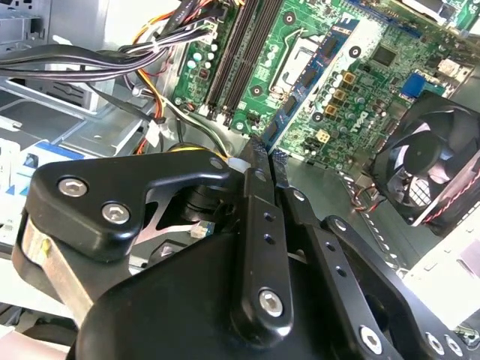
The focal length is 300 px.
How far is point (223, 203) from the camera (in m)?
0.11
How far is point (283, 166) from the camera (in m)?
0.15
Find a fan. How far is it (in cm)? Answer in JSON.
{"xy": [436, 140], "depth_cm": 23.8}
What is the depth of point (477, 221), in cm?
20.8
